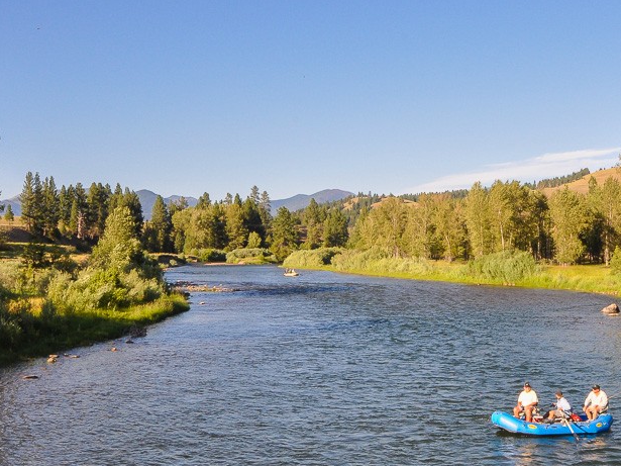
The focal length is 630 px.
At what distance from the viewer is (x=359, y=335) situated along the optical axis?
181 feet

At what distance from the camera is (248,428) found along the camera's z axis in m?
28.2

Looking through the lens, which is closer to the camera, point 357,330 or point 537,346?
point 537,346

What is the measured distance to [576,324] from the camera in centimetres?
5735

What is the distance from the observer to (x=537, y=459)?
77.3 ft

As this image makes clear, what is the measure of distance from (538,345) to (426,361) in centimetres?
1059

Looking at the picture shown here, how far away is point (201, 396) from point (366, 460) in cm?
1284

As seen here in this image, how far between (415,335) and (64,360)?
2803 centimetres

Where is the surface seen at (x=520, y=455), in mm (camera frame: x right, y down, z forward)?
(8204, 8667, 23922)

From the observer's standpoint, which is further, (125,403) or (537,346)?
(537,346)

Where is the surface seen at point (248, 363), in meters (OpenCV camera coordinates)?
(-4.10, 8.85, 42.98)

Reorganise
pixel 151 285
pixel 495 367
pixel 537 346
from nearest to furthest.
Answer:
pixel 495 367, pixel 537 346, pixel 151 285

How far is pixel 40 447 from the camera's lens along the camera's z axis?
26.0 metres

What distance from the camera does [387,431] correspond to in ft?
89.5

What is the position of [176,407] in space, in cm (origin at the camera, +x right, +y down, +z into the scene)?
(-661, 870, 3172)

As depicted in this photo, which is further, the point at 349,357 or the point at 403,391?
the point at 349,357

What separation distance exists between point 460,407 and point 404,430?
453 cm

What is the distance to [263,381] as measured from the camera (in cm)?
3725

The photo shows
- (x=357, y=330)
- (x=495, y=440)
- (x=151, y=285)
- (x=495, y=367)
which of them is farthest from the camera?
(x=151, y=285)

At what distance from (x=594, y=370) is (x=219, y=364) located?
24.1 m

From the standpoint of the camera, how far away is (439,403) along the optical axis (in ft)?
103

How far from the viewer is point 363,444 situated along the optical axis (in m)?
25.6

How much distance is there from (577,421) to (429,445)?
21.7ft
